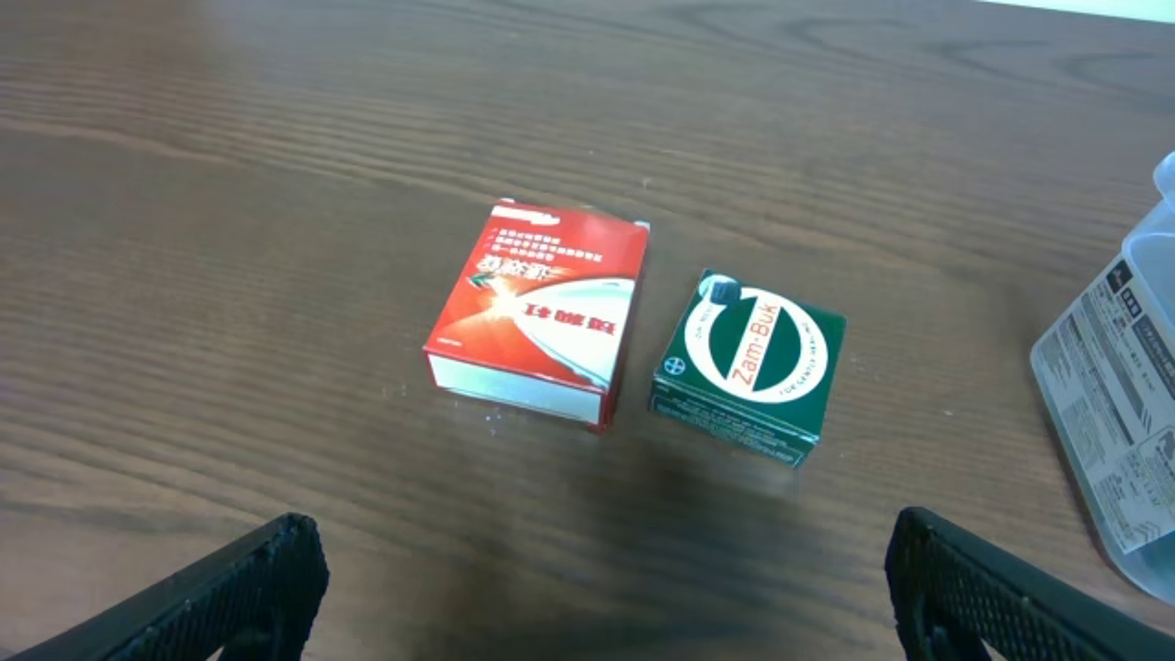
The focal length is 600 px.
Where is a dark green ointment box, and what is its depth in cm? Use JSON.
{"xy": [748, 364], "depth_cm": 22.6}
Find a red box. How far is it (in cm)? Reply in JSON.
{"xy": [524, 351], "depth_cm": 22.1}
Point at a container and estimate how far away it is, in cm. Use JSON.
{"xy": [1104, 364], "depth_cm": 21.5}
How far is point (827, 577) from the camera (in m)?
0.205
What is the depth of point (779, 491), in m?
0.224
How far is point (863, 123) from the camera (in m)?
0.376
